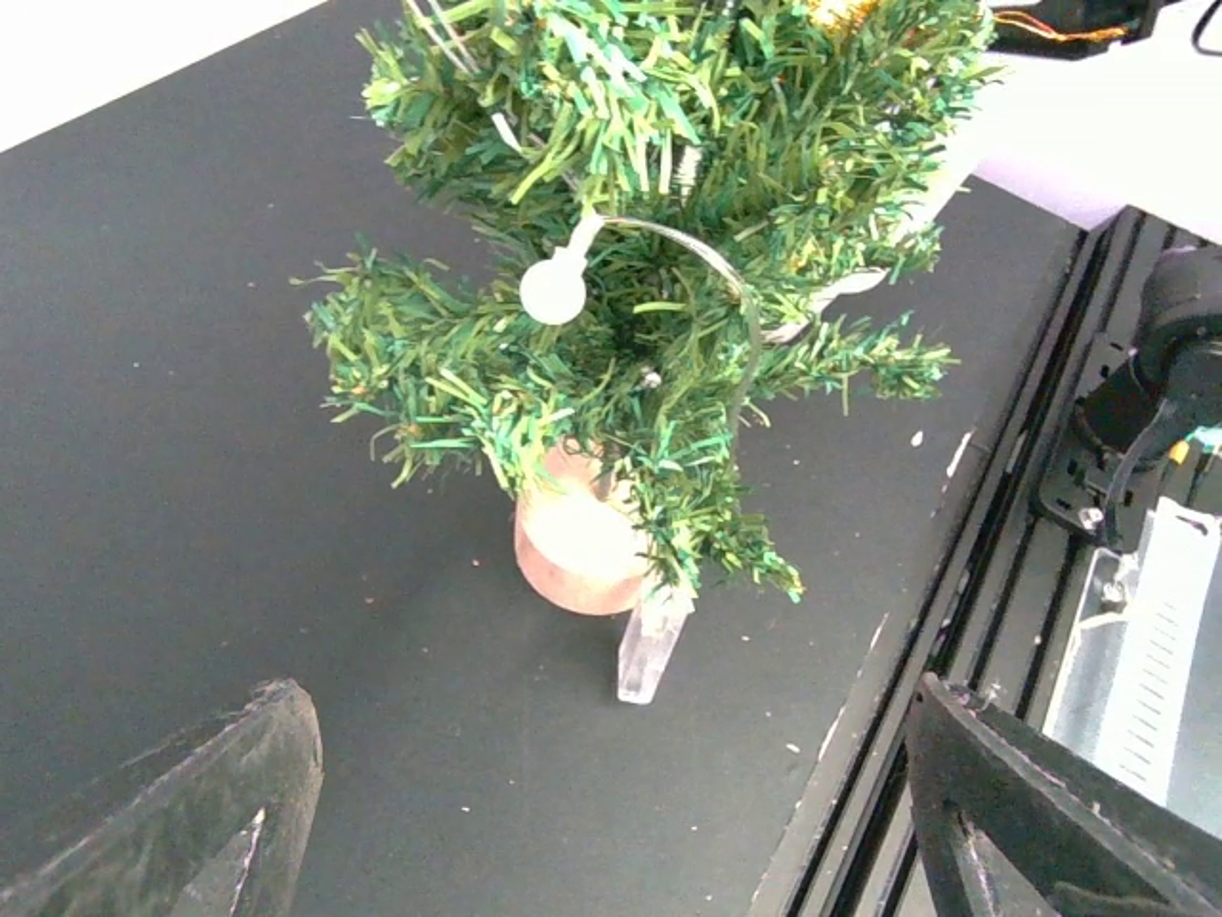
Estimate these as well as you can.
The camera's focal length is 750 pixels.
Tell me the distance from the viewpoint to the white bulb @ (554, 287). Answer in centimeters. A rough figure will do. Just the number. 18
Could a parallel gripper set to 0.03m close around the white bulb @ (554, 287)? yep
